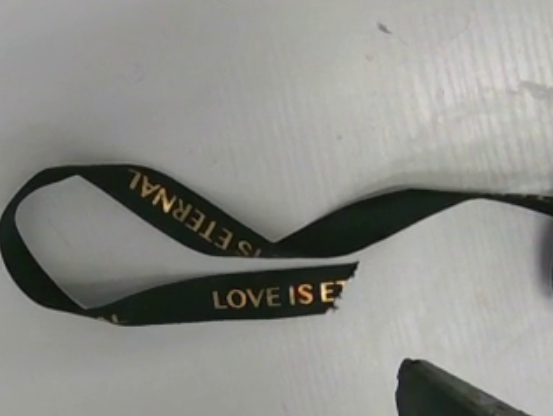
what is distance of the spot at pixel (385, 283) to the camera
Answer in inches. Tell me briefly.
It's 13.4 in away.
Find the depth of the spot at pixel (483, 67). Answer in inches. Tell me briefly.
The camera is 12.7 in from the spot at pixel (483, 67).
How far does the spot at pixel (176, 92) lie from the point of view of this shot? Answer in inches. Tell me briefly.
13.0 in, roughly.
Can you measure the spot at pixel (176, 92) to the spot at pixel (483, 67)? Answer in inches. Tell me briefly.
The distance is about 5.4 in.
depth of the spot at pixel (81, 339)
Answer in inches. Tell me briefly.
13.8 in from the camera.
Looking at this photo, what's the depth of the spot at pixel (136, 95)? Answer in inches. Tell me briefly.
It's 13.1 in away.
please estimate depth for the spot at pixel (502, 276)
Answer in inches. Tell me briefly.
13.3 in or so.
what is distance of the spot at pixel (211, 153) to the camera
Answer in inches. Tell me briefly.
It's roughly 13.2 in from the lens.
